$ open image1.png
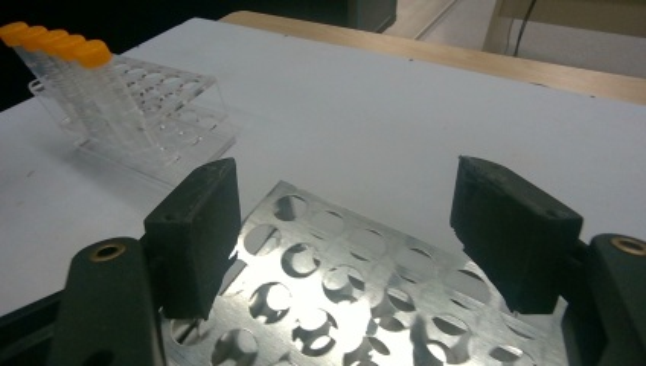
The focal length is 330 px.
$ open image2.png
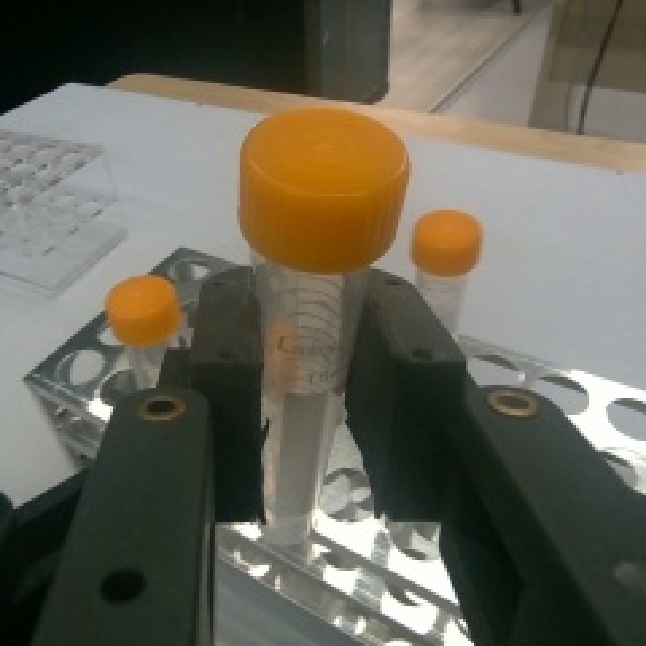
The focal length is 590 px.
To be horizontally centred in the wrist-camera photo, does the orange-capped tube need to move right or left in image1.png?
Right

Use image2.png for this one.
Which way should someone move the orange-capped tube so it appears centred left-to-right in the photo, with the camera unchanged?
Right

